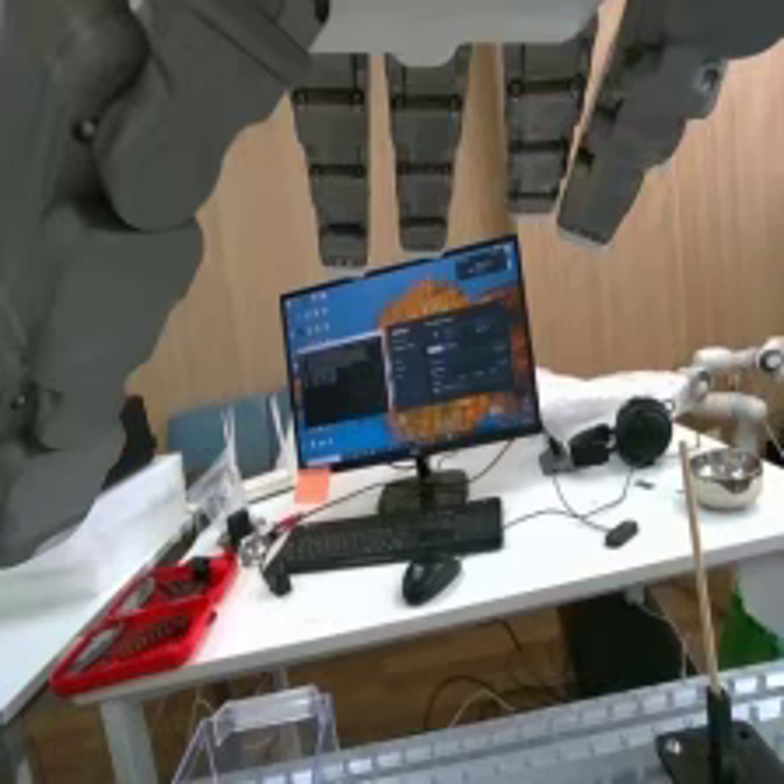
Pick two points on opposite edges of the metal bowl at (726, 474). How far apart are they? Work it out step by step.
True size ≈ 10.1 cm
Opposite edges: (726, 449), (726, 509)
Size in pixels = 509 - 449 = 60 px
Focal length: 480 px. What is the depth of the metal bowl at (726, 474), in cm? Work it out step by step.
Distance from the camera = focal length × true size / size in pixels = 480 × 10.1 / 60 = 80.8 cm
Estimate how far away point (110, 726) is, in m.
0.709
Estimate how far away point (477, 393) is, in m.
1.031
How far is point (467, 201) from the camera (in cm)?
270.7
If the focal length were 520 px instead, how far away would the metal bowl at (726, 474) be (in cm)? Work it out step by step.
Distance from the camera = focal length × true size / size in pixels = 520 × 10.1 / 60 = 87.5 cm
